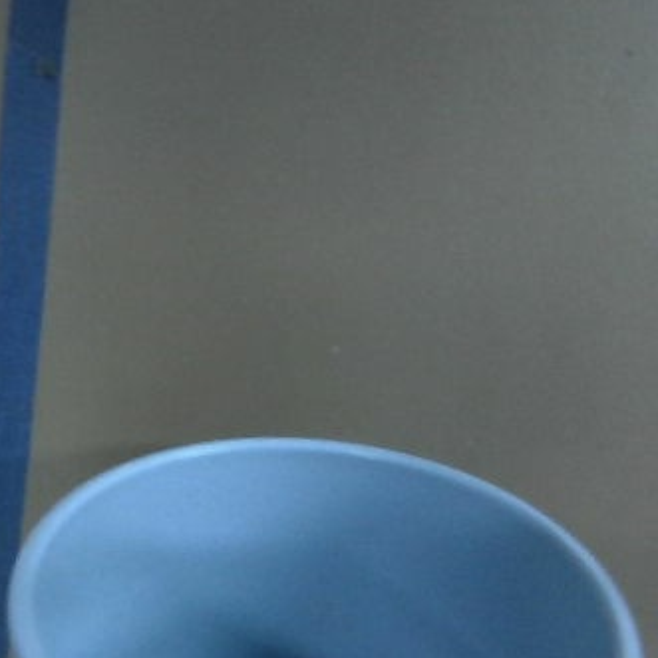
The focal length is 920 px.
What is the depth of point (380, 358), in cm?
17.9
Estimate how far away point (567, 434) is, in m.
0.18
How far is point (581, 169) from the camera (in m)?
0.18
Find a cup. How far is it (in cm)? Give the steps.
Pixel: (283, 639)
Opposite edges: (12, 639), (637, 639)
Apparent size = 637 - 12 = 625 px
Actual size: about 10.0 cm
Depth = focal length * actual size / apparent size = 920 * 10.0 / 625 = 14.7 cm
